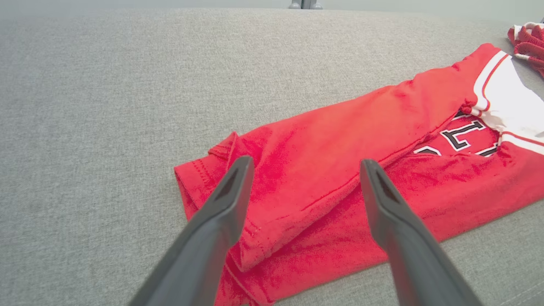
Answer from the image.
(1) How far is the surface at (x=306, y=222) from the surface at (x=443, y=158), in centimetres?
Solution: The distance is about 15.3 cm.
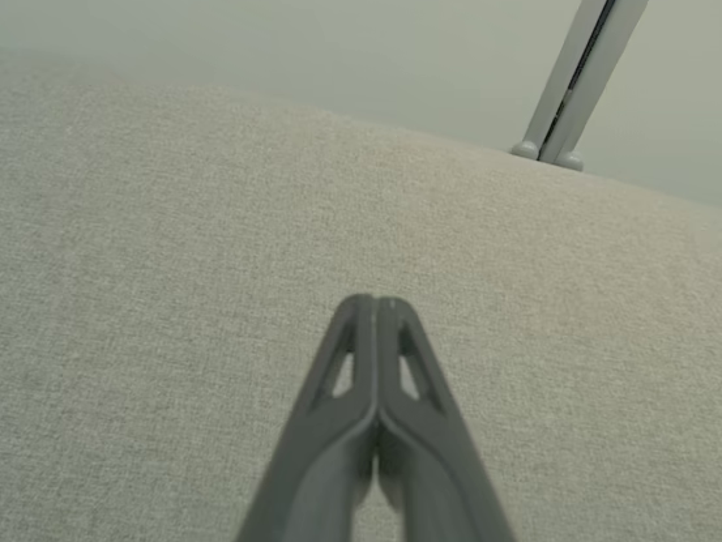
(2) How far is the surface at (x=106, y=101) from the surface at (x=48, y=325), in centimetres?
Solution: The distance is about 22.4 cm.
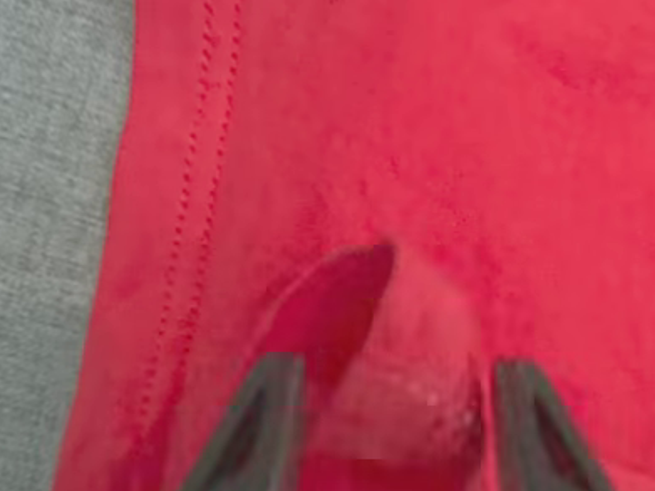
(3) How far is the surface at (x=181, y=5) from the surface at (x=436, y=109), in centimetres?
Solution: The distance is about 4.9 cm.
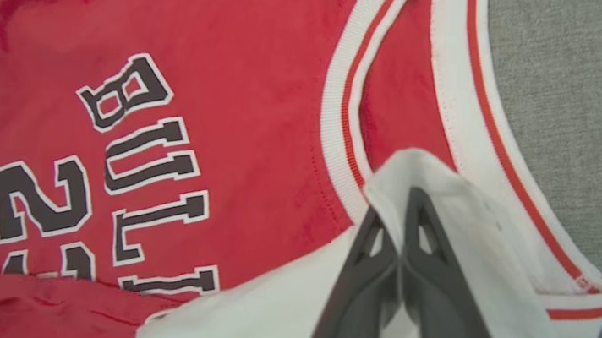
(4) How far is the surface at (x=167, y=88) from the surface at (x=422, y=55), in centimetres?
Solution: The distance is about 11.7 cm.
